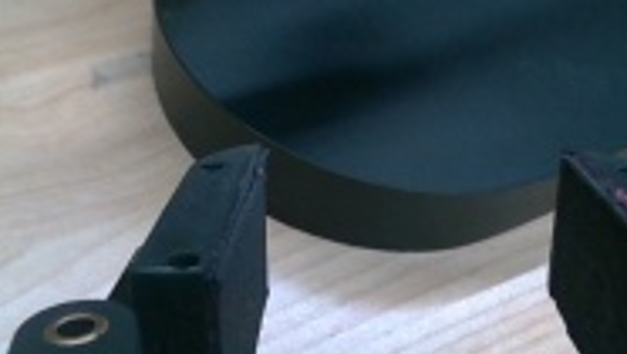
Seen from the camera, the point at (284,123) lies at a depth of twenty-three centimetres.
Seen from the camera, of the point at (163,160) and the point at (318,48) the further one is the point at (318,48).
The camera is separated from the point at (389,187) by nineteen centimetres.
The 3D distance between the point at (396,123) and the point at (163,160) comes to eight centimetres.
